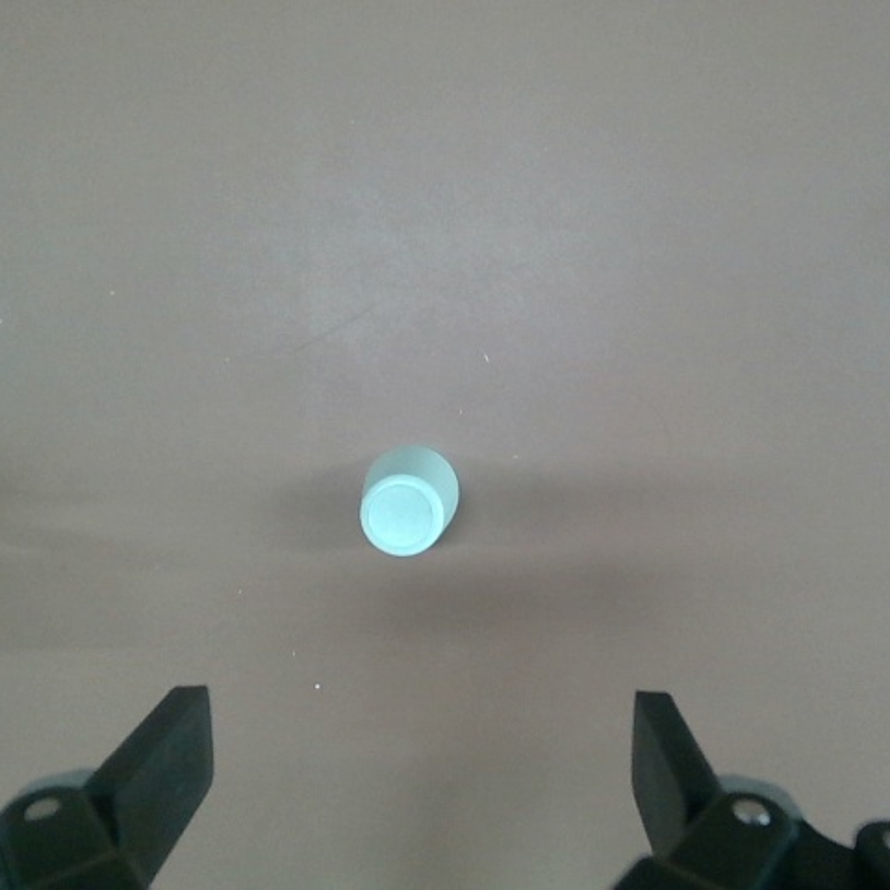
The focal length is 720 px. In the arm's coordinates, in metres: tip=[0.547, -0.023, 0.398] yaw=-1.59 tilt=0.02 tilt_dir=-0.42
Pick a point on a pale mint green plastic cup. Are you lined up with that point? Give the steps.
Pale mint green plastic cup: pixel (412, 490)
Spot straight below the gripper: (454, 478)
Gap right in the image ≈ -0.027 m
Gap up in the image ≈ 0.001 m
Image right, in the arm's axes = (cos(yaw), sin(yaw)) = (cos(-1.59), sin(-1.59)) = (-0.019, -1.000)
Image up, in the arm's axes = (-sin(yaw), cos(yaw)) = (1.000, -0.019)
Move = gap right × image right + gap up × image up = -0.027 × (-0.019, -1.000) + 0.001 × (1.000, -0.019) = (0.002, 0.027) m
New position = tip + move = (0.547, -0.023) + (0.002, 0.027) = (0.549, 0.004) m
Distance to move = √(0.002² + 0.027²) = 0.027 m
Lined up (within 0.02 m)? 0.027 ≥ 0.02, so no
